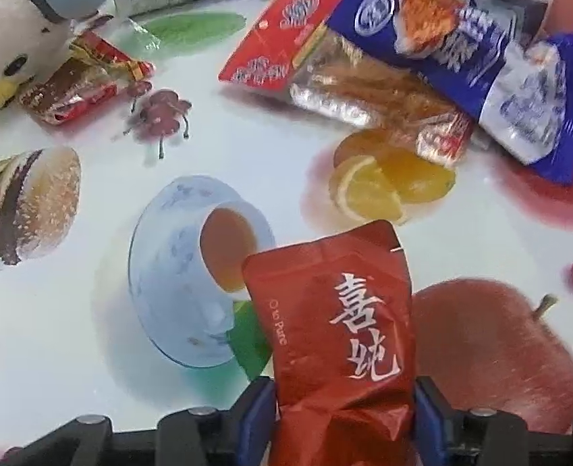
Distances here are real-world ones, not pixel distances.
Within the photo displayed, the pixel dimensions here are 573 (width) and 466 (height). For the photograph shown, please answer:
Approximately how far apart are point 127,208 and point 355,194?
0.115 meters

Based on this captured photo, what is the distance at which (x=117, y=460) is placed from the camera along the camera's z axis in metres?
0.089

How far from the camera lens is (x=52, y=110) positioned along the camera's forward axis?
0.953 feet

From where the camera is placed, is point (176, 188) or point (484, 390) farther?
point (176, 188)

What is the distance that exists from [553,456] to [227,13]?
399mm

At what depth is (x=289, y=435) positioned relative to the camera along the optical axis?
0.421ft

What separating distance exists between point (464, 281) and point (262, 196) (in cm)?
10.5

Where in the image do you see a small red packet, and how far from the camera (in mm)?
(88, 84), 302 mm

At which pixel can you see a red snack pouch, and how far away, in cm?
(338,347), 14.5 cm

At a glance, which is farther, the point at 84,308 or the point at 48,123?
the point at 48,123

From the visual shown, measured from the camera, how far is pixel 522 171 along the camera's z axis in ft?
0.858

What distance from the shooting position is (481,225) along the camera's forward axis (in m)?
0.234

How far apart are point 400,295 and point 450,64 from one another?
0.179 m

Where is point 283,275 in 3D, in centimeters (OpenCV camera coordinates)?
(-0.1, 1.3, 16.3)

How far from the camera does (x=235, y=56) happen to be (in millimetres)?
308

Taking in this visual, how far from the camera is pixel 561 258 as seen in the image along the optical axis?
0.714ft

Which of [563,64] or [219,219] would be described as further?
[563,64]

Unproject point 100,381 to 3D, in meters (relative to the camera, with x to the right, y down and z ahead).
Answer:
(-0.073, 0.056, 0.180)

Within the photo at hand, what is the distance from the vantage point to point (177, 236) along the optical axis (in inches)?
9.15
